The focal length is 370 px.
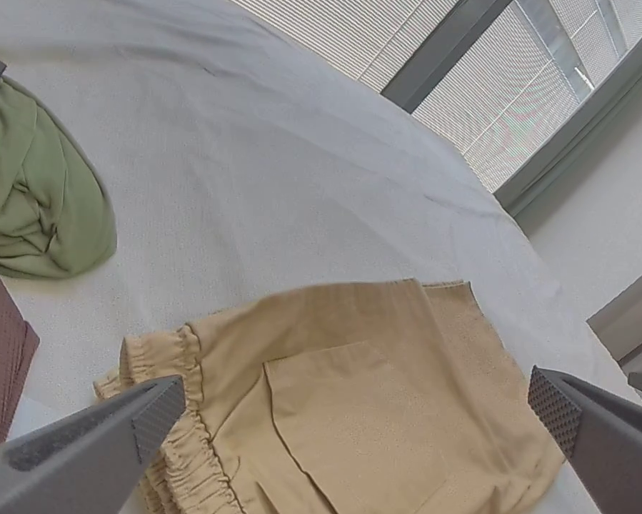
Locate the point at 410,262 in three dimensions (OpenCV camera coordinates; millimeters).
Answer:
(122, 8, 497)

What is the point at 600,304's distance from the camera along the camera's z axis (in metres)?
1.648

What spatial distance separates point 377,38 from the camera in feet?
4.073

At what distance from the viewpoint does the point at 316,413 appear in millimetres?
231

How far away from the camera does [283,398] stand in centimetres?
21.9

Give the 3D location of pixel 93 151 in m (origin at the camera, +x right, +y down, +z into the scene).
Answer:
(-0.187, -0.080, 0.267)

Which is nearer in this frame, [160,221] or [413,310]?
[160,221]

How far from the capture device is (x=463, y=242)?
2.307ft

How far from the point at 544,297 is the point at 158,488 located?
3.069 feet

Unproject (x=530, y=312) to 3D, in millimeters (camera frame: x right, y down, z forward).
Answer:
(413, 122, 676)

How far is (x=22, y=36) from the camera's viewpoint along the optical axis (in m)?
0.262

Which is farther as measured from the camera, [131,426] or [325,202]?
[325,202]

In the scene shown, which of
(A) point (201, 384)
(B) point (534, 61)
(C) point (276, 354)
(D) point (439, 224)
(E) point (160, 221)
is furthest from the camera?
(B) point (534, 61)

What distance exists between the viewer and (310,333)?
0.824 feet

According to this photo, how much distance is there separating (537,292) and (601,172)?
1383 mm

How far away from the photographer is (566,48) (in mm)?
1358

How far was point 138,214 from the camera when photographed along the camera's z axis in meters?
0.266

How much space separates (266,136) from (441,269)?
32.3 centimetres

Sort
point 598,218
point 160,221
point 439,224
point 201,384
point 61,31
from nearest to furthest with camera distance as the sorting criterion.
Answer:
point 201,384 → point 160,221 → point 61,31 → point 439,224 → point 598,218

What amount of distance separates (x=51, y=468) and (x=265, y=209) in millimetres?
331

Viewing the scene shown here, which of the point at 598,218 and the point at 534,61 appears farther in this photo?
the point at 598,218

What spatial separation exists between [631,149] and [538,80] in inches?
26.43

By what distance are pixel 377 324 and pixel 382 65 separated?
1337 millimetres
